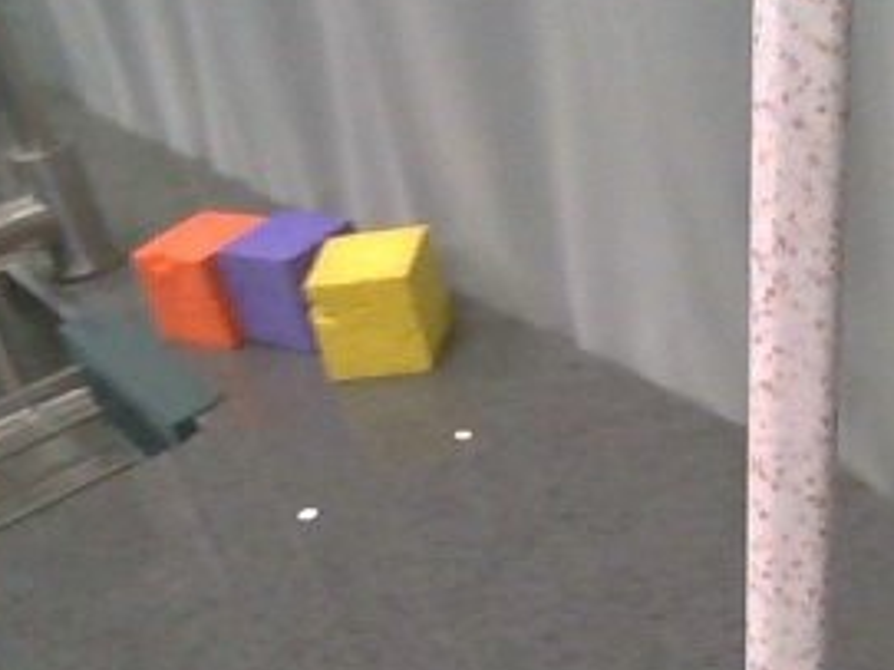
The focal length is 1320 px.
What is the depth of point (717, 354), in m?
0.628
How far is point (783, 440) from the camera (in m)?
0.088
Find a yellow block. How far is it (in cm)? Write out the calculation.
Position in the image: (381, 298)
Edges: (367, 231), (388, 375)
Size in the image = sqrt((388 - 367)^2 + (375 - 231)^2) = 146 px
Actual size ≈ 8.4 cm
Distance = focal length * actual size / size in the image = 1320 * 8.4 / 146 = 75.9 cm
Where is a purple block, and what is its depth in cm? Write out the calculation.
Position in the image: (268, 259)
Edges: (256, 337), (293, 214)
Size in the image = sqrt((293 - 256)^2 + (337 - 214)^2) = 128 px
Actual size ≈ 7.8 cm
Distance = focal length * actual size / size in the image = 1320 * 7.8 / 128 = 80.4 cm
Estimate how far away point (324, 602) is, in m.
0.587
